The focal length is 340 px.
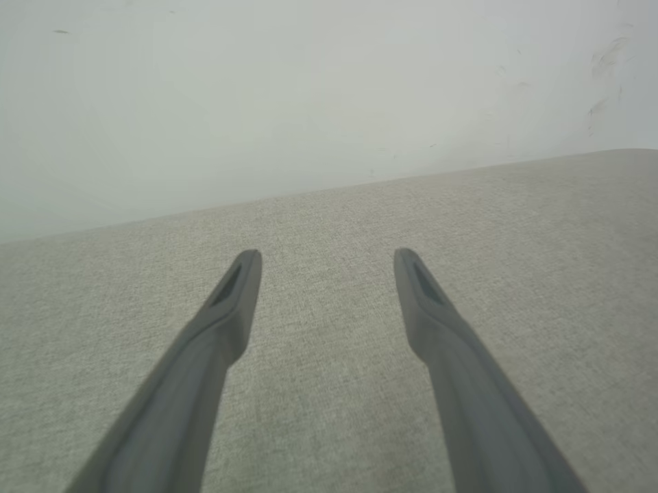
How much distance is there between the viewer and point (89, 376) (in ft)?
0.56

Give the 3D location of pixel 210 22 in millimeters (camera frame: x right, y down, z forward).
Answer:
(-140, -266, 385)

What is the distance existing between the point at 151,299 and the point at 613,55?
0.83m

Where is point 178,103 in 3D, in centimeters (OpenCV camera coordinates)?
(-19.0, -18.2, 42.2)

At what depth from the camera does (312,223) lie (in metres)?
0.30

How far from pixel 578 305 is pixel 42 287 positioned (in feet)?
1.17

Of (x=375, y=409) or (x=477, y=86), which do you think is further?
(x=477, y=86)

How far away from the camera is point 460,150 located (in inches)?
22.91

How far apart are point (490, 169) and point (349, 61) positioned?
24.0 cm

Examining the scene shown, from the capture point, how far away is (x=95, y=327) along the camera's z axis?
199 mm

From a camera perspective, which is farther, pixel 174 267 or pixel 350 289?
pixel 174 267

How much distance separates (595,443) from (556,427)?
1.6cm

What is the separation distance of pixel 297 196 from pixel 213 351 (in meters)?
0.28

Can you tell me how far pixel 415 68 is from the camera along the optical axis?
48.3 cm

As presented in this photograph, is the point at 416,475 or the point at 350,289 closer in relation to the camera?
the point at 416,475

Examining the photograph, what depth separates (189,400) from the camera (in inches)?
2.58

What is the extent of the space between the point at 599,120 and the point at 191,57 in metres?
0.76

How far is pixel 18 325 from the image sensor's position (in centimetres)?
20.4

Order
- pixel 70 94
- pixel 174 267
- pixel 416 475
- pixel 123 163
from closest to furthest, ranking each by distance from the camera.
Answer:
pixel 416 475, pixel 174 267, pixel 70 94, pixel 123 163

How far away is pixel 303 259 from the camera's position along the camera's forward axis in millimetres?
249

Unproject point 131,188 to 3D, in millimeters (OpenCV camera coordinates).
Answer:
(-267, -79, 459)

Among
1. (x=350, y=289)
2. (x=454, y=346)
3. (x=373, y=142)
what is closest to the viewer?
(x=454, y=346)

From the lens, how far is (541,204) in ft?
1.02
